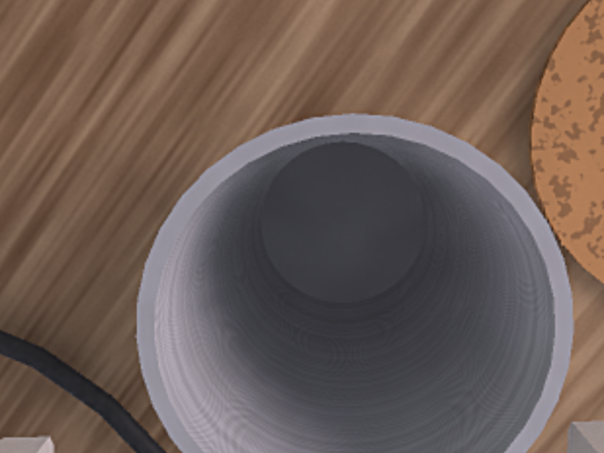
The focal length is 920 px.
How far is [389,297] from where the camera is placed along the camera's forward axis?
0.246 metres

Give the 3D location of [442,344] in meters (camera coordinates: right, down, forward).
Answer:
(0.031, 0.026, 0.202)

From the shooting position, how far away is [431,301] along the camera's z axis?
0.223 meters

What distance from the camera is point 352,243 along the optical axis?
0.250 meters

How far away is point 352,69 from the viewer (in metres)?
0.246

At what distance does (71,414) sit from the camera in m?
0.266

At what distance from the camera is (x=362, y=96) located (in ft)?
0.811

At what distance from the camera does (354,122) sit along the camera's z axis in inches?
5.69

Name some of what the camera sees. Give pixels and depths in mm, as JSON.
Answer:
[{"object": "cup", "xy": [354, 323], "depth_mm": 239}]

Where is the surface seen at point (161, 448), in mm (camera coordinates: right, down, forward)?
(-41, 64, 264)

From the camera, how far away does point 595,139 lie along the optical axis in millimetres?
244
